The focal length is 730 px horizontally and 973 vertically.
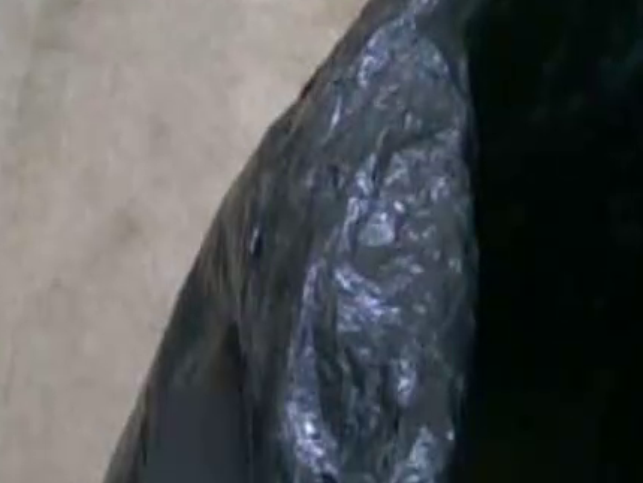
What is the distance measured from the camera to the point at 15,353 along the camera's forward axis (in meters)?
0.52

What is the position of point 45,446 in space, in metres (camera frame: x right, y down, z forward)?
(-0.195, 0.108, 0.489)

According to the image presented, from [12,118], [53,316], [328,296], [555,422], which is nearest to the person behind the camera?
[328,296]

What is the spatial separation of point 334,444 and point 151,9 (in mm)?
684

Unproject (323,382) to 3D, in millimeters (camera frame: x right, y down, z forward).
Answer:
(0, 15, 103)

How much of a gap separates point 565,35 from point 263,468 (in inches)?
3.94

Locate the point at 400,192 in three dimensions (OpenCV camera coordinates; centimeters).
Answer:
(1.2, -0.5, 11.7)

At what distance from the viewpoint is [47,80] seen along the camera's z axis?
0.67 meters

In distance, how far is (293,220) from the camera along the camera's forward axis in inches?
4.71

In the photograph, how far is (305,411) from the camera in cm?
10.2

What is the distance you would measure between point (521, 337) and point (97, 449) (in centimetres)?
36.2

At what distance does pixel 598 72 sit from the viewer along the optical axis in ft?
0.57

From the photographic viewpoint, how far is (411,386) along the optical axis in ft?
0.34

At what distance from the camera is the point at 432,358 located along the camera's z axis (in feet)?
0.34

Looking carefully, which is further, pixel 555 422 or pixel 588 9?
pixel 555 422

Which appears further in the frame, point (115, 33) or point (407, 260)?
point (115, 33)

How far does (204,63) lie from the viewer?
2.315 feet

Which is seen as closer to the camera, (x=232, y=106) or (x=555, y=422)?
(x=555, y=422)

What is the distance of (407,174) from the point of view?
118 mm

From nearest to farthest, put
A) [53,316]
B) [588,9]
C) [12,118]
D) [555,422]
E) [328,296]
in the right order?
1. [328,296]
2. [588,9]
3. [555,422]
4. [53,316]
5. [12,118]

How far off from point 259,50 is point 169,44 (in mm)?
86
